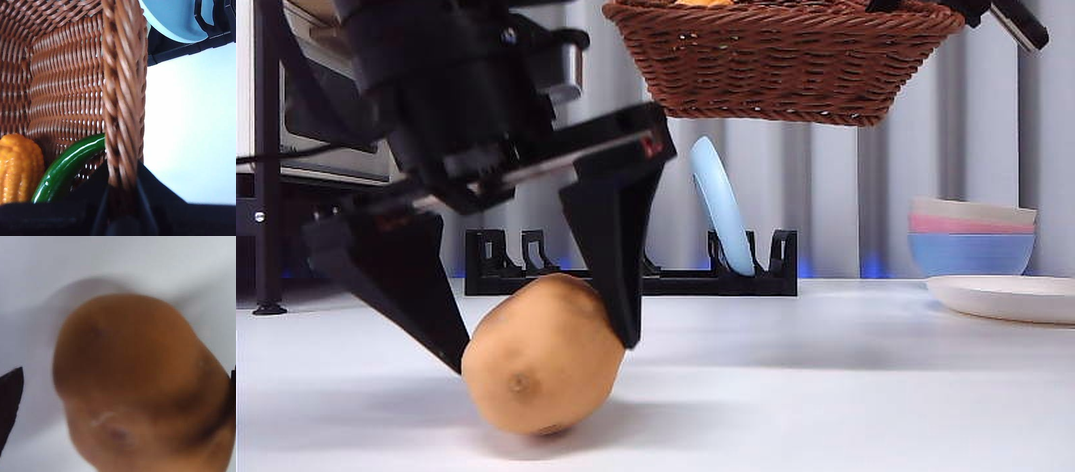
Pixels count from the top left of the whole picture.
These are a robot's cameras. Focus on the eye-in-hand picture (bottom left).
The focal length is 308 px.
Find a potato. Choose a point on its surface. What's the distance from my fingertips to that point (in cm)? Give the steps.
Where the fingertips would meet: at (128, 377), depth ≈ 13.3 cm
Potato: at (141, 386), depth ≈ 10.1 cm
Ahead = object depth − fingertip depth = 10.1 − 13.3 = -3.2 cm
Right of the fingertips ≈ 0.4 cm
Down from the fingertips ≈ -0.4 cm
Straight-line distance = √(ahead² + right² + down²) = √((-3.2)² + 0.4² + (-0.4)²) = 3.2 cm
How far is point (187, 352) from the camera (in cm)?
11.1
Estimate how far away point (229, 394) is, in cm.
11.5
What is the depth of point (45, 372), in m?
0.156
